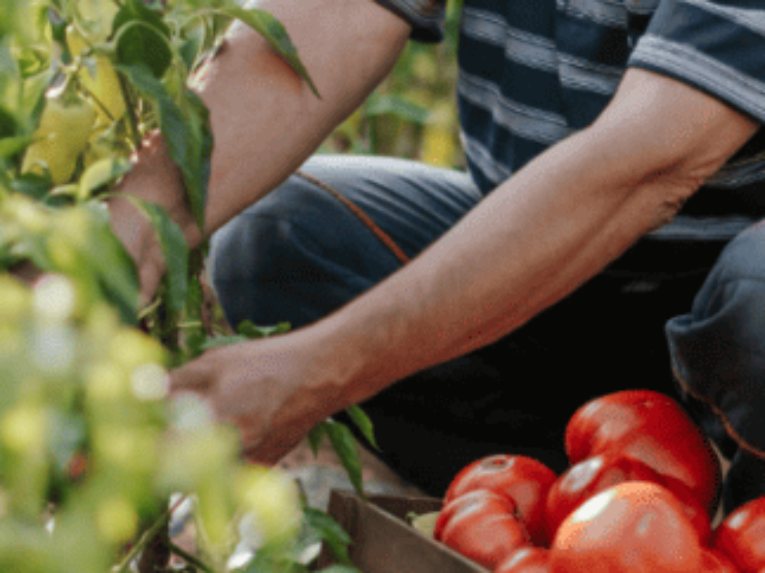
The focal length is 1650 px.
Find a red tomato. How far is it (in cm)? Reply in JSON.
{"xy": [612, 477], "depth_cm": 96.7}
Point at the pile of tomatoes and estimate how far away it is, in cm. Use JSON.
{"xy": [652, 533], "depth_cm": 86.6}
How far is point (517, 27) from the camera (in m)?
1.212
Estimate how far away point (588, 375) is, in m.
1.268
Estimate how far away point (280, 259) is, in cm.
123.2
